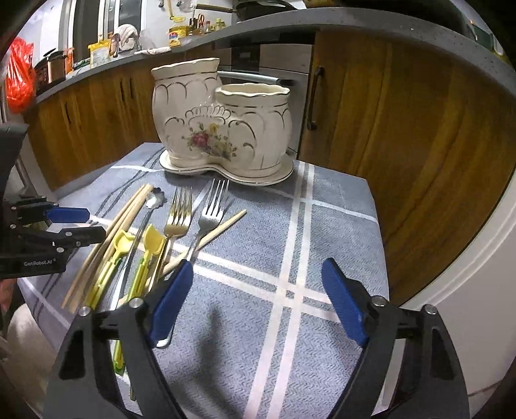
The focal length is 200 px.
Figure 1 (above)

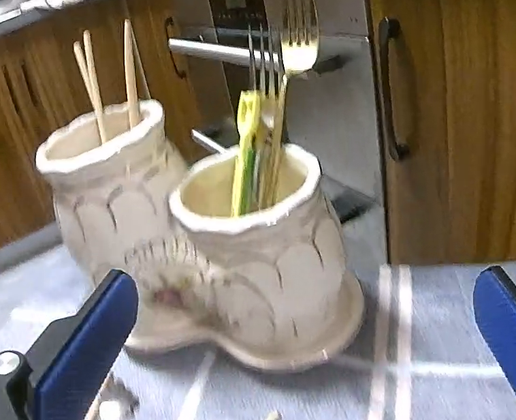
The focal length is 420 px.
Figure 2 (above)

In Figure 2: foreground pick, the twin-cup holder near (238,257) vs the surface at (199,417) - the twin-cup holder near (238,257)
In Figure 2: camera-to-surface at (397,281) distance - 11.2 inches
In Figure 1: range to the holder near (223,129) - 7.3 inches
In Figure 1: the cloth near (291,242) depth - 7.4 inches
